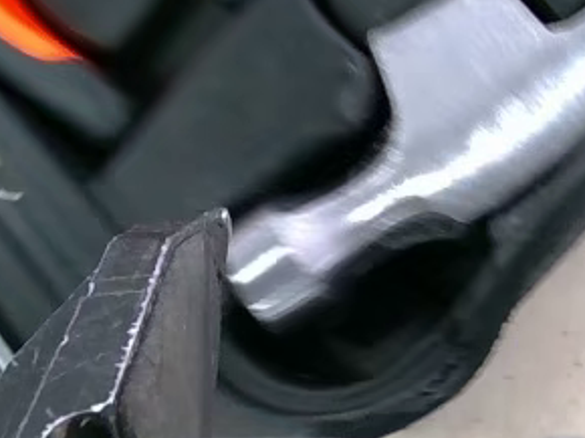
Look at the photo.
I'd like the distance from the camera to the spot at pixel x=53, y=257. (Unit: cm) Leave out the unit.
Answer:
14.7
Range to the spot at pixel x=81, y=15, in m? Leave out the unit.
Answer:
0.159
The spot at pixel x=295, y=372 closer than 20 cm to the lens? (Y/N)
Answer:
Y
